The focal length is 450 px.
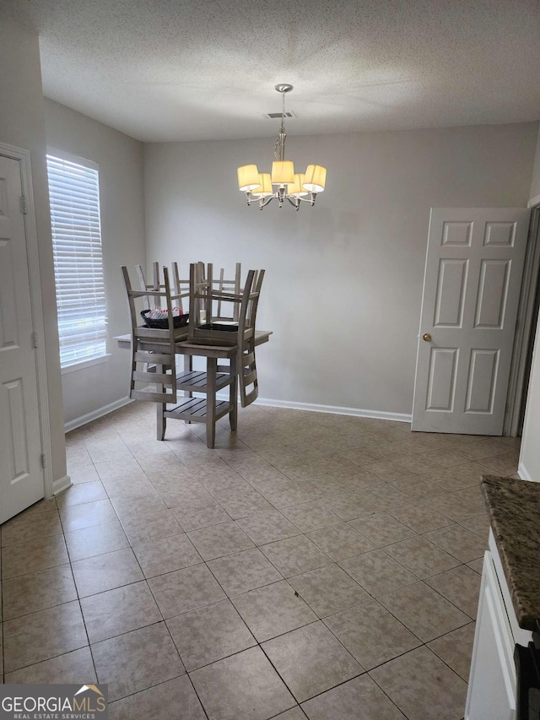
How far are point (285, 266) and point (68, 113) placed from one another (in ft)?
7.53

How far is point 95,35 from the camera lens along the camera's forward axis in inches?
98.2

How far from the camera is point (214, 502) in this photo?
292cm

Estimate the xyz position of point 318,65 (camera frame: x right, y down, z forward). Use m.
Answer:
(0.30, -1.82, 2.79)

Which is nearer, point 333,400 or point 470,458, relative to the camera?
point 470,458

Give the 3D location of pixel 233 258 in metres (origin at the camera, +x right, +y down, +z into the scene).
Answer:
(-0.39, -1.06, 4.75)

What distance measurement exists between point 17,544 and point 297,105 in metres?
3.53

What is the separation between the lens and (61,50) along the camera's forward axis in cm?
269

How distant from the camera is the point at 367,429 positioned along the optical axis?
4305 mm

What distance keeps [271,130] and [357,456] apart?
3055 mm

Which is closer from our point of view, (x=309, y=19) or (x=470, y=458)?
(x=309, y=19)

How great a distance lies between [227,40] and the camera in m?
2.50

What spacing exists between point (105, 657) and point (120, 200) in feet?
13.2

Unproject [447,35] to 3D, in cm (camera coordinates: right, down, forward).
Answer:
(94, -171, 238)

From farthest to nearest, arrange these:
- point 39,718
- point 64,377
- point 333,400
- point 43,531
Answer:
point 333,400
point 64,377
point 43,531
point 39,718

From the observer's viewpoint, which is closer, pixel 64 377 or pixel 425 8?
pixel 425 8

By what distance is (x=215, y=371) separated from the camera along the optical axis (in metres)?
3.62

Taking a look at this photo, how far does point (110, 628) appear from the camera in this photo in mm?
1883

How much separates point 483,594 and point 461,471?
2373mm

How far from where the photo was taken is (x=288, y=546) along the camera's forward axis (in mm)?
2477

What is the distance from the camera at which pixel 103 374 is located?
448 centimetres

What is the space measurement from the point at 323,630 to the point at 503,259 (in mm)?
3286

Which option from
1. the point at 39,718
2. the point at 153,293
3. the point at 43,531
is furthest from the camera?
the point at 153,293
